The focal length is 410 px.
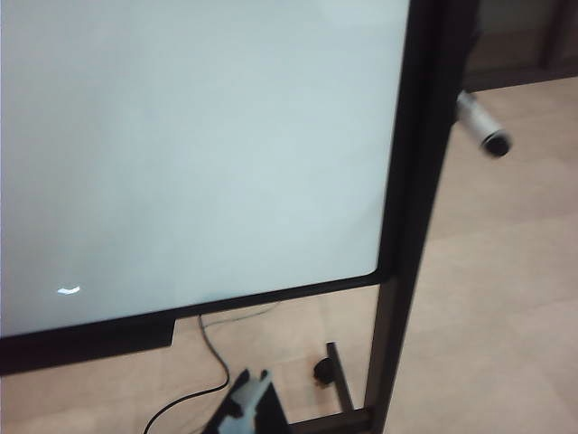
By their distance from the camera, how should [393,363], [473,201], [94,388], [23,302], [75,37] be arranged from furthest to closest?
[473,201] > [94,388] > [393,363] > [23,302] > [75,37]

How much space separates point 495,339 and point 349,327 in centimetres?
38.2

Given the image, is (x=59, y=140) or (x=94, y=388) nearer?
(x=59, y=140)

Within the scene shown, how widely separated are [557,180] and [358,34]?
167.0 centimetres

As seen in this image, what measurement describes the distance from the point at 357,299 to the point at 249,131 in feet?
3.300

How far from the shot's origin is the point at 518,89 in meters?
2.177

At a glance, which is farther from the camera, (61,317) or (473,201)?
(473,201)

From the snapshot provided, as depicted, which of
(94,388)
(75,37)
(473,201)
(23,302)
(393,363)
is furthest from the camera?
(473,201)

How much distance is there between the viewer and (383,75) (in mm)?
262

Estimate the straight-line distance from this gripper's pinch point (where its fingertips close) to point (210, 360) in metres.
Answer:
1.068

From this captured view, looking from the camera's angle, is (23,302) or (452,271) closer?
(23,302)

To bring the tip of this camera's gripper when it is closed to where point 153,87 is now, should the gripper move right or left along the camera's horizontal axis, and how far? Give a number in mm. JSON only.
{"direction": "left", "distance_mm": 73}

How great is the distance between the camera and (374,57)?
253mm

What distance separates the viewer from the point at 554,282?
1221 mm

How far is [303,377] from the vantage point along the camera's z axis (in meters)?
1.033

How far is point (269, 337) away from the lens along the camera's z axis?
1125 millimetres

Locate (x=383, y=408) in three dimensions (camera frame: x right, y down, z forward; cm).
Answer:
(12.7, 27.3, 58.6)

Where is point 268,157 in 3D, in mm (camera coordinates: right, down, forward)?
(-18, -40, 286)

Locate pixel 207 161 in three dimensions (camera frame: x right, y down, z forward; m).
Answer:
(-0.059, -0.037, 0.279)

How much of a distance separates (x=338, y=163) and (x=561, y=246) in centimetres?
132.9

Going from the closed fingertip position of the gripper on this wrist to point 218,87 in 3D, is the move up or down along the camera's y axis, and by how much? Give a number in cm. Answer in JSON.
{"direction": "up", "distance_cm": 11.4}

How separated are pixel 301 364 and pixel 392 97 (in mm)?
913

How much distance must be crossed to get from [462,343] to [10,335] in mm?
1028

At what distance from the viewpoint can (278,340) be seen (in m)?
1.119

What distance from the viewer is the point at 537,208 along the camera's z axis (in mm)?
1475

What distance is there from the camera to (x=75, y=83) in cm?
23.1

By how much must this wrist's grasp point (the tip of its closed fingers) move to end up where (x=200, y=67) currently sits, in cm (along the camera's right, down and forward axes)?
(-4.5, -12.3, 14.2)
